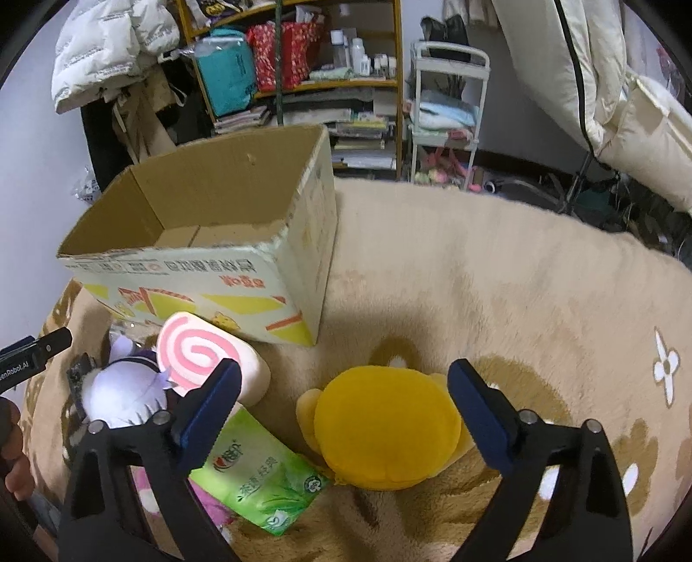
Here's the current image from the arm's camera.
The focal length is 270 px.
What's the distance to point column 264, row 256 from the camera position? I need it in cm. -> About 11.5 centimetres
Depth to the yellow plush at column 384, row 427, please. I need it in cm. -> About 13.0 centimetres
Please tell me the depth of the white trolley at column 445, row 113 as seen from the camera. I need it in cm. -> About 60.7 centimetres
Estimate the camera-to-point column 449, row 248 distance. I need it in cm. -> About 24.9 centimetres
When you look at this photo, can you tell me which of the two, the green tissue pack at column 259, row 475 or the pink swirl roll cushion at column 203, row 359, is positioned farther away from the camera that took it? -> The pink swirl roll cushion
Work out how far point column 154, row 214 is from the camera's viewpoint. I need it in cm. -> About 27.4 centimetres
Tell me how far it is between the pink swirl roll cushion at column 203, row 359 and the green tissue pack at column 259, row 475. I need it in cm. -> About 8.0 centimetres
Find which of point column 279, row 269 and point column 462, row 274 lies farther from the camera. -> Point column 462, row 274
